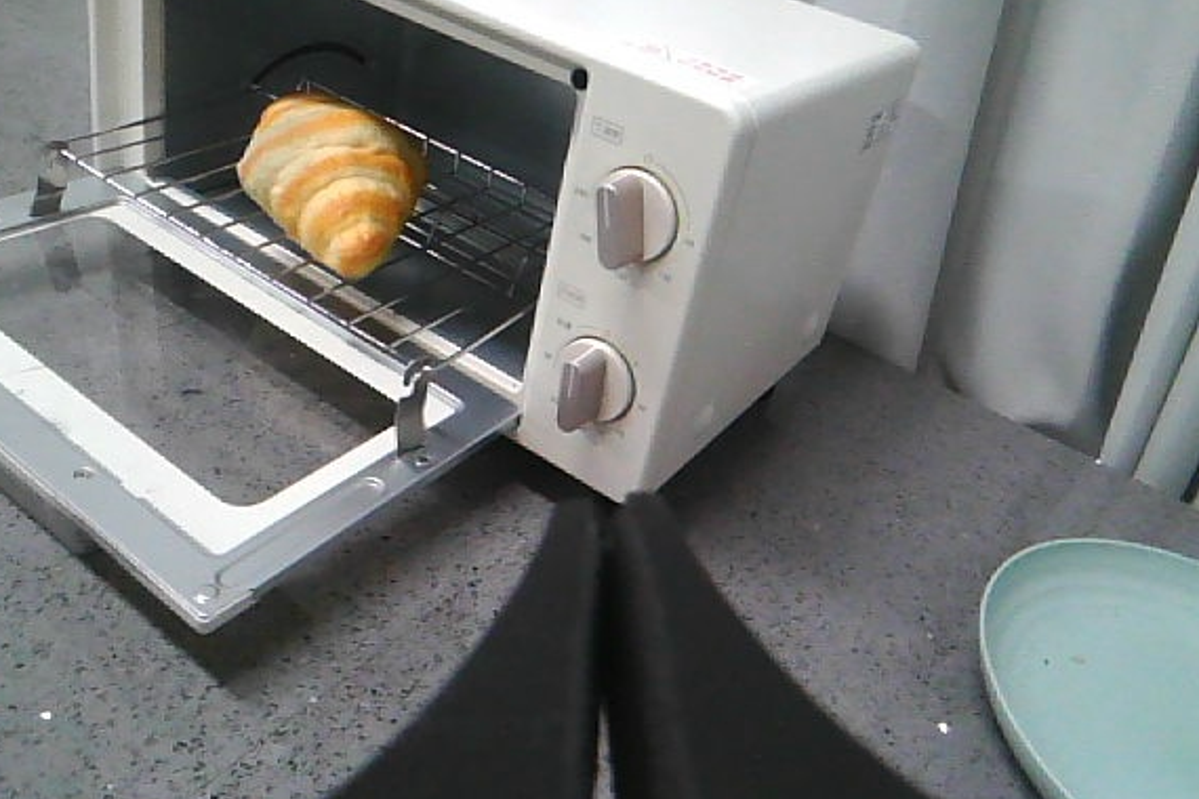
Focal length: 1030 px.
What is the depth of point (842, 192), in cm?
49.8
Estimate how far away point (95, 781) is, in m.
0.316
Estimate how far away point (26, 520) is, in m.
0.398
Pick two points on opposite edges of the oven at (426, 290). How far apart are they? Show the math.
Actual size ≈ 39.0 cm
Endpoints: (41, 160), (752, 401)
Size in the image = sqrt((752 - 41)^2 + (401 - 160)^2) = 751 px
